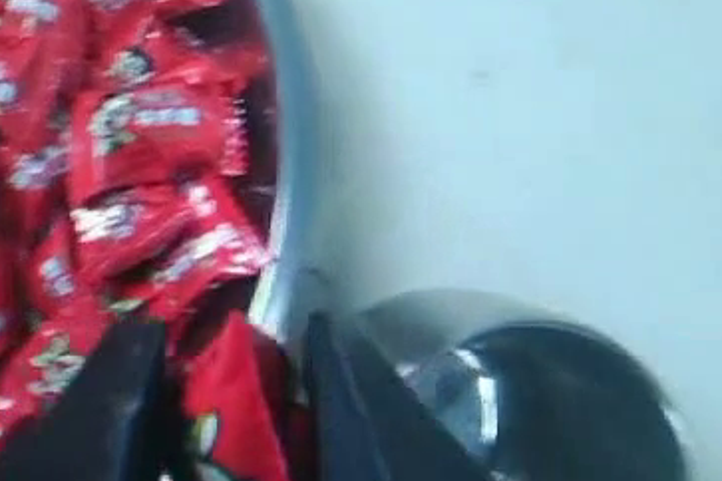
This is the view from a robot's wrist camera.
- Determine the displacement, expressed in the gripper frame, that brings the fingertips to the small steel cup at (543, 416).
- 7.1 cm to the right, 7.1 cm down and 8.8 cm forward.
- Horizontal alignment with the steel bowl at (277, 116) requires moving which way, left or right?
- Right.
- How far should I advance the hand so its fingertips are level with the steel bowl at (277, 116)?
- Roughly 11.6 cm.
